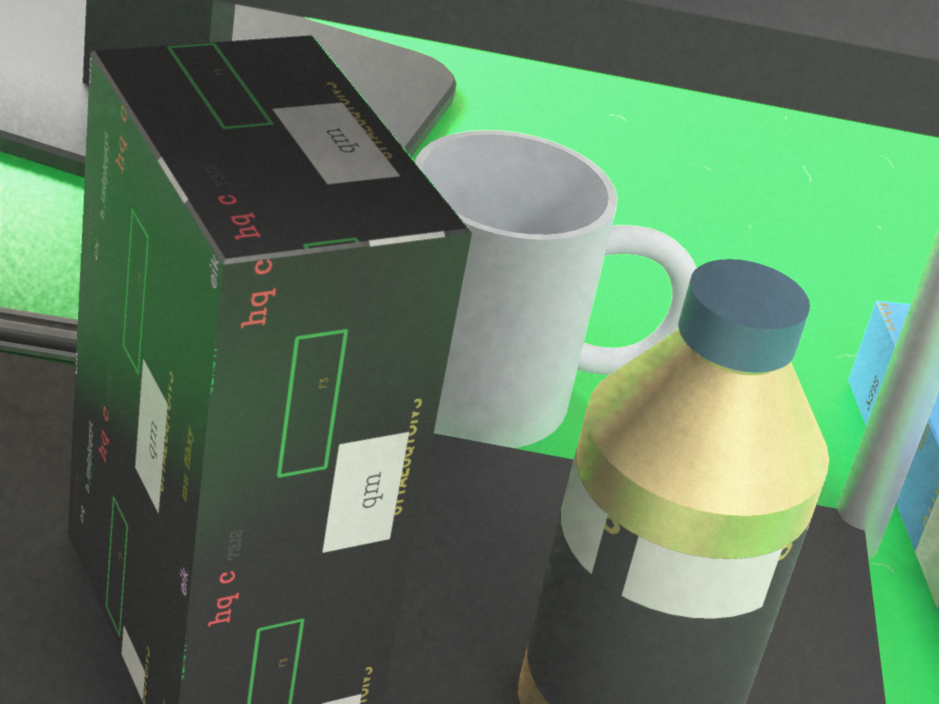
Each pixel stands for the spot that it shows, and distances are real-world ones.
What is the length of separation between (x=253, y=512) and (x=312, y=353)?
0.047 metres

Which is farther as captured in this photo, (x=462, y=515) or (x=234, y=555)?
(x=462, y=515)

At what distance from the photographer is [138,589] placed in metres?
0.497

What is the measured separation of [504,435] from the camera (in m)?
0.643

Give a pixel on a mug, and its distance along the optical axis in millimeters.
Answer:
(532,280), 605 millimeters

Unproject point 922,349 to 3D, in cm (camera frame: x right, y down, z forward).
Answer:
(14.1, -0.1, 57.9)

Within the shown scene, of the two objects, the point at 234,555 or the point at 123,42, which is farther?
the point at 123,42

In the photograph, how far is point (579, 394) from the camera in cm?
68.0

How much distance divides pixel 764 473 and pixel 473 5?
0.196 metres

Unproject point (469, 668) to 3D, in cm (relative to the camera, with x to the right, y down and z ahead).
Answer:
(0.0, 9.2, 54.0)

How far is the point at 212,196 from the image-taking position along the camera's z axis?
1.374ft

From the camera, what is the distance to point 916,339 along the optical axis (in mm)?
579

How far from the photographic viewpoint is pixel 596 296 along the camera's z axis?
28.91 inches

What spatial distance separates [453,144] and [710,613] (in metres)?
0.225

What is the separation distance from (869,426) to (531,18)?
341 millimetres

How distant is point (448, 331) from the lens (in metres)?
0.441

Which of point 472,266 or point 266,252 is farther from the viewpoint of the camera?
point 472,266

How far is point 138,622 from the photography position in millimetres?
502
